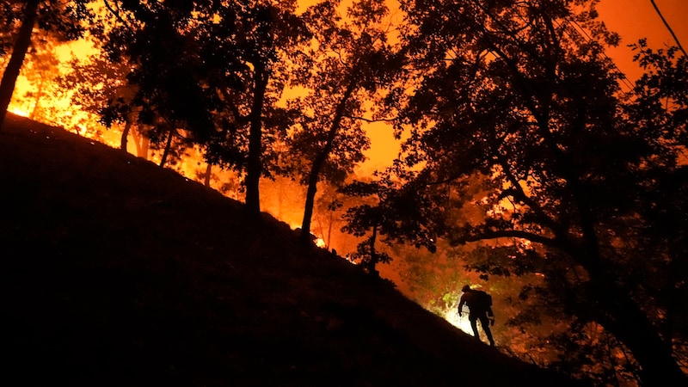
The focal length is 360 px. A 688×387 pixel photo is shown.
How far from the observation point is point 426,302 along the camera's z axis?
40.5 metres

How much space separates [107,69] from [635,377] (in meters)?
30.1

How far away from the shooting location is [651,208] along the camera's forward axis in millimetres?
7789

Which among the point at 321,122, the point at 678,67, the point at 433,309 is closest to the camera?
the point at 678,67

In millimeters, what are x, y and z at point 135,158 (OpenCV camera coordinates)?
(-11220, -1874, 19141)

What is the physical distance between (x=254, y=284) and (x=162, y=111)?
464 cm

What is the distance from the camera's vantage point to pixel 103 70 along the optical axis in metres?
23.6

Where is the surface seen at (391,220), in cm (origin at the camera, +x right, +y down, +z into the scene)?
(164, 93, 1225)

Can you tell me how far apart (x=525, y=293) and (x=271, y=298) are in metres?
8.83

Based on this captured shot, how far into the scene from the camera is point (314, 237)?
73.4 ft

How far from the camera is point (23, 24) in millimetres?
14195

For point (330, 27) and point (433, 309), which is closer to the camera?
point (330, 27)

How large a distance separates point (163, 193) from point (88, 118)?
26797 millimetres

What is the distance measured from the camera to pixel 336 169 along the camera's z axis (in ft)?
59.5

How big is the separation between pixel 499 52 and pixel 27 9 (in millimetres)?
10508

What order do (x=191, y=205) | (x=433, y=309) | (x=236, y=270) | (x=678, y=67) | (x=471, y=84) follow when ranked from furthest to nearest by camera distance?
(x=433, y=309), (x=191, y=205), (x=471, y=84), (x=236, y=270), (x=678, y=67)

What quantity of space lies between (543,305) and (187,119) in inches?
436

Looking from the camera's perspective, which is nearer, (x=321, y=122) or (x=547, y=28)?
(x=547, y=28)

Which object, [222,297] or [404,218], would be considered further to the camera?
[404,218]

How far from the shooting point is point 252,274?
9812mm

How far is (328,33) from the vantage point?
16.0m

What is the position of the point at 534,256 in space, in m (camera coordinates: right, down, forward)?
(6.89, 2.29, 12.88)

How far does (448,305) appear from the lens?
39031mm
